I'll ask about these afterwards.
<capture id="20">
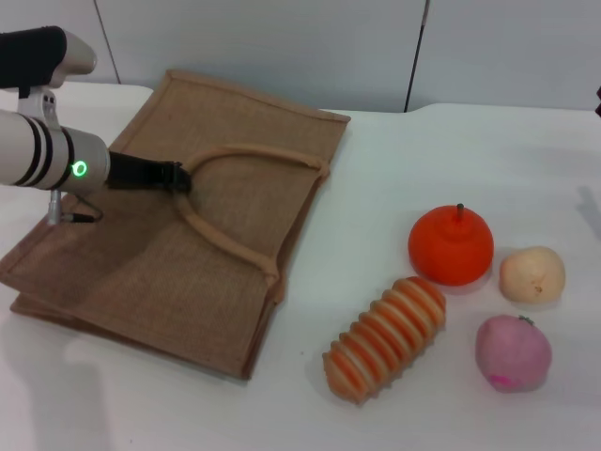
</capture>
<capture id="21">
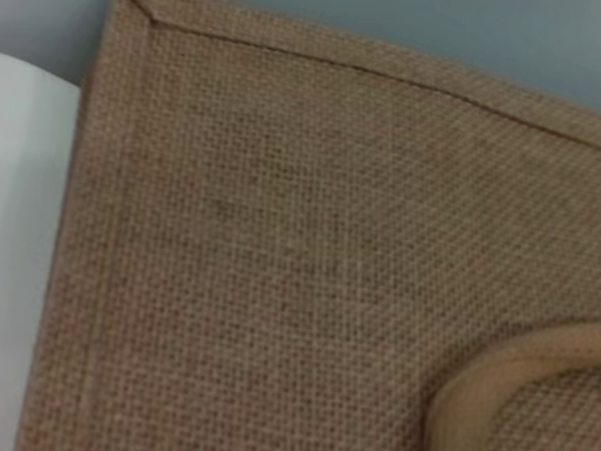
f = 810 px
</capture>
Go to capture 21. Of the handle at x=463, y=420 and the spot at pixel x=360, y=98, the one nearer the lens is the handle at x=463, y=420.
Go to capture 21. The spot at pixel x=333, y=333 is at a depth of 200 mm.
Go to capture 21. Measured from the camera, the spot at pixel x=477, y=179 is 246 mm away.
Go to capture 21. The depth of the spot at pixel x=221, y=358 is 186 mm.
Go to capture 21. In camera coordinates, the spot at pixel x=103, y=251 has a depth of 191 mm.
